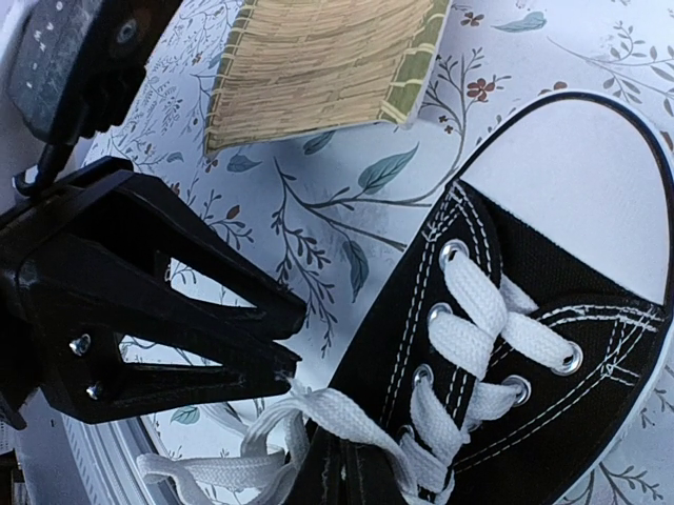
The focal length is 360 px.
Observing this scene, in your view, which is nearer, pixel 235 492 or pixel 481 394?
pixel 481 394

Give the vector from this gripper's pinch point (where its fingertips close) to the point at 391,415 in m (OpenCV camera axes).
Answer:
(0.014, -0.006, 0.000)

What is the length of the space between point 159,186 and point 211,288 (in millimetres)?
92

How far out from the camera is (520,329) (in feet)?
0.254

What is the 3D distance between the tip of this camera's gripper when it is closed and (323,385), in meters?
0.052

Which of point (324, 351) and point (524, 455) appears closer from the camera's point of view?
point (524, 455)

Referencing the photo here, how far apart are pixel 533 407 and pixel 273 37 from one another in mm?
242

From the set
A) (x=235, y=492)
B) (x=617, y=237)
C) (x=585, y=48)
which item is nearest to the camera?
(x=617, y=237)

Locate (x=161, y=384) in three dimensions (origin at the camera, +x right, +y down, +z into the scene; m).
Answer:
(-0.058, 0.044, 0.102)

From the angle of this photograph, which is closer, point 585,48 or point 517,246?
point 517,246

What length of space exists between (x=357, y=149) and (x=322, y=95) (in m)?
0.031

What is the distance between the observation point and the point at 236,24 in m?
0.208

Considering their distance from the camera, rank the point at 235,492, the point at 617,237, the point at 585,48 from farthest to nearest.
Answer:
the point at 235,492, the point at 585,48, the point at 617,237

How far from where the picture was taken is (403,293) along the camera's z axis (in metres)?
0.103

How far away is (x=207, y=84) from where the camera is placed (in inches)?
10.80

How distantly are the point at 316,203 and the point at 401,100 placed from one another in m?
0.068

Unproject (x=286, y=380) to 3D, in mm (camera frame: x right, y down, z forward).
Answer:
(-15, 38, 100)

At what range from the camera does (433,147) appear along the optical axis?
14.6 cm

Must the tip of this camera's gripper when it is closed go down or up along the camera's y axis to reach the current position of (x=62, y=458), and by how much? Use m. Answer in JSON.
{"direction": "down", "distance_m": 0.193}

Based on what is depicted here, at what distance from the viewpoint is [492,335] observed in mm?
76

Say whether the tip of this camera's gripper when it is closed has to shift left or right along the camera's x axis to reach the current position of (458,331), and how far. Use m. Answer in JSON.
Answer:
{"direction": "right", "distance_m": 0.027}

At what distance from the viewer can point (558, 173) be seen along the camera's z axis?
0.080m

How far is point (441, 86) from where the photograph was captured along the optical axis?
0.495ft

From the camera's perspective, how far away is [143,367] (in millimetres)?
104

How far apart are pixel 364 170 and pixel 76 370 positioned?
14.0 centimetres

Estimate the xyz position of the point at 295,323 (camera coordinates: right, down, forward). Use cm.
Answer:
(-1.5, 2.6, 12.6)

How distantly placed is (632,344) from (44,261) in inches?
5.77
